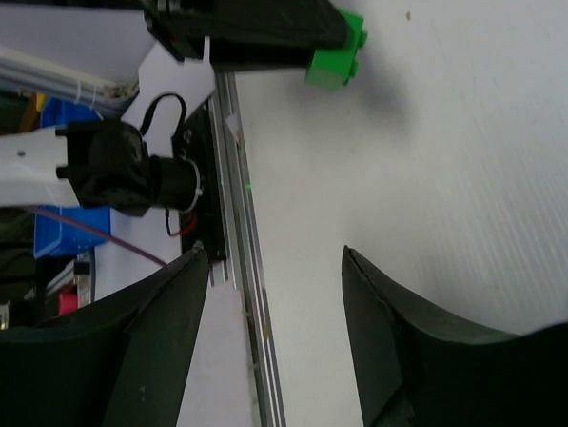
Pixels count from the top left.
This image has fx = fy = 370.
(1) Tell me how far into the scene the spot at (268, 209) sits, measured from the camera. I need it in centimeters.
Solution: About 37 centimeters.
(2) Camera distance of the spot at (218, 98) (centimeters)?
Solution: About 46 centimeters.
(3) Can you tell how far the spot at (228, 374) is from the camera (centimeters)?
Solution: About 39 centimeters.
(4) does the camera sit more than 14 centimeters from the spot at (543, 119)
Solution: Yep.
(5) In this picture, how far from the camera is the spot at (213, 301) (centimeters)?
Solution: About 42 centimeters.
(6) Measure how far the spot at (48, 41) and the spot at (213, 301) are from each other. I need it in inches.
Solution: About 20 inches.
